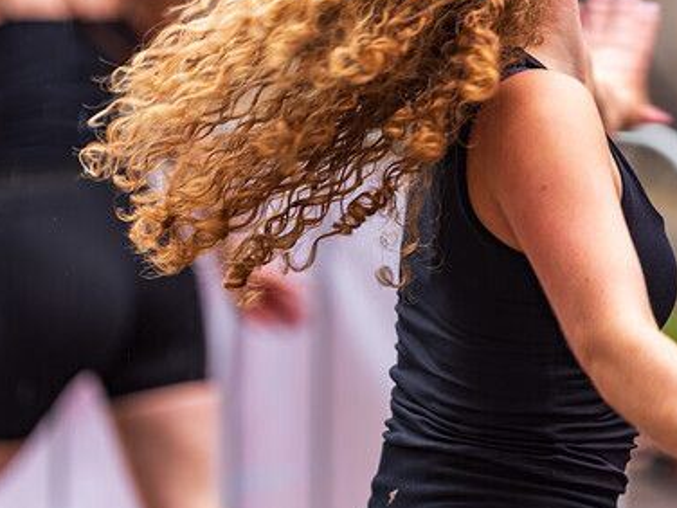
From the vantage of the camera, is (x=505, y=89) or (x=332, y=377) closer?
(x=505, y=89)

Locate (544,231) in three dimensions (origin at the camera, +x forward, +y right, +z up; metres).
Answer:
(5.13, 0.21, 0.02)

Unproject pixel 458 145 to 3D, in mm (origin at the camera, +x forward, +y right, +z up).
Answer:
(5409, 131, 119)

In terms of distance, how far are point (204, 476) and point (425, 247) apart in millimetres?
3474

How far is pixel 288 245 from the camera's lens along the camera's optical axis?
18.4ft

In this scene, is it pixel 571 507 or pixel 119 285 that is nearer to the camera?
pixel 571 507

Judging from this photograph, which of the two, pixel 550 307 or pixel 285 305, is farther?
pixel 285 305

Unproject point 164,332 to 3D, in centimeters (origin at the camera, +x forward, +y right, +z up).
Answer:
(907, -32, -14)

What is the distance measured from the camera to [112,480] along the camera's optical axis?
1252 cm

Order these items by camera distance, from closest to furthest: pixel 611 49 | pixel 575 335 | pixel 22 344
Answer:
pixel 575 335, pixel 611 49, pixel 22 344

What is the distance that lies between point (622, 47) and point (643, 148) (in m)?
5.05

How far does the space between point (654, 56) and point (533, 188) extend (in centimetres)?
1946

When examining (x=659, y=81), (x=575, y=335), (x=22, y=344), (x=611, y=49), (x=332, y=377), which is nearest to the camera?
(x=575, y=335)

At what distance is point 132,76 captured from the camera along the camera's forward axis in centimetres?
585

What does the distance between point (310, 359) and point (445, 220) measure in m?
6.63

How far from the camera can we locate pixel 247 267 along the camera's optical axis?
5660 mm

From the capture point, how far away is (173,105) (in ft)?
18.0

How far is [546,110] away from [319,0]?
27 cm

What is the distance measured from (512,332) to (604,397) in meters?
0.34

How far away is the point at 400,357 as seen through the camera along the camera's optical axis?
5802 mm

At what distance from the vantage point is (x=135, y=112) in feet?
18.7

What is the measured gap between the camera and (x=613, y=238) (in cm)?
510

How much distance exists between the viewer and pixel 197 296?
9.20 meters
